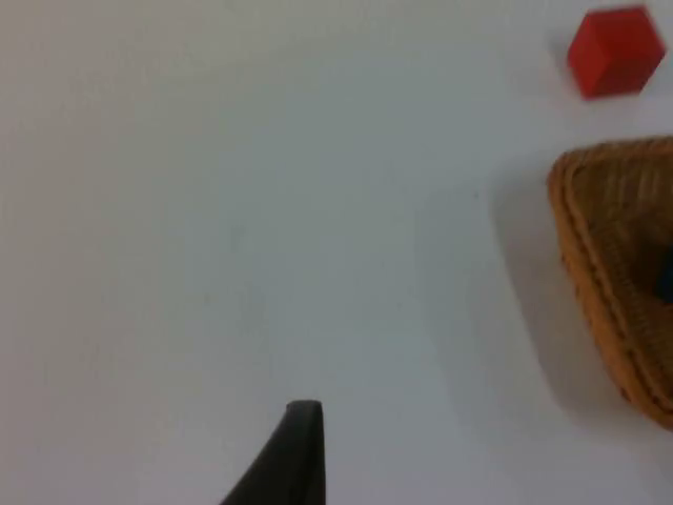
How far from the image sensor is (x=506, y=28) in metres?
0.56

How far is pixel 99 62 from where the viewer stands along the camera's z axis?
53.0 cm

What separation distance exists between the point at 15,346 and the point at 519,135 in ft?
1.31

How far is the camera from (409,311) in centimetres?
44.9

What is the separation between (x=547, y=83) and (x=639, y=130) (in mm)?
82

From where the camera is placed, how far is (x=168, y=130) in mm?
505

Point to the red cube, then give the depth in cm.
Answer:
(614,52), 49.1 cm

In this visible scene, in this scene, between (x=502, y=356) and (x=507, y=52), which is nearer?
(x=502, y=356)

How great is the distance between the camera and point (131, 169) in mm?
489

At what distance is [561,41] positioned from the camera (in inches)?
21.95

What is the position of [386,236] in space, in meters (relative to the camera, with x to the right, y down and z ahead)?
(0.034, -0.021, 0.473)

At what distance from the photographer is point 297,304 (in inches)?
17.65

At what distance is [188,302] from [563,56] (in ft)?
1.22

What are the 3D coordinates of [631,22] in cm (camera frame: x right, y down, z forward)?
(22.5, -18.7, 50.4)

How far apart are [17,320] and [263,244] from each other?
17.1 centimetres

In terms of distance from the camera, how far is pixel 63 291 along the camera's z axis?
0.45 m

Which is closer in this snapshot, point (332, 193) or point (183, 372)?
point (183, 372)

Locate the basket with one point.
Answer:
(599,241)
